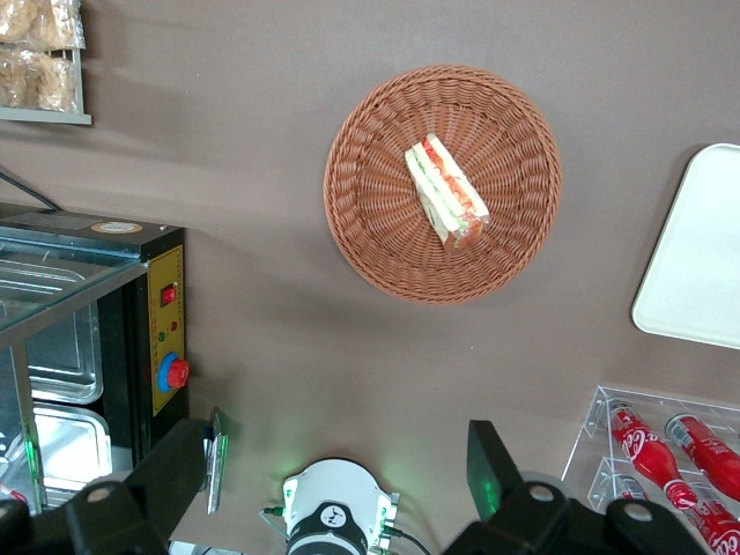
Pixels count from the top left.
depth to the point at [549, 138]:
53 centimetres
the point at [305, 50] depth value:
57 centimetres
the point at [335, 479] distance from lens:
71 centimetres
the point at [105, 194] camera distance:
65 centimetres
the point at [276, 513] camera range:
76 centimetres
range the point at [658, 497] to the point at [276, 513]:
59 centimetres
depth of the point at [658, 497]:
62 centimetres
the point at [532, 28] depth:
54 centimetres
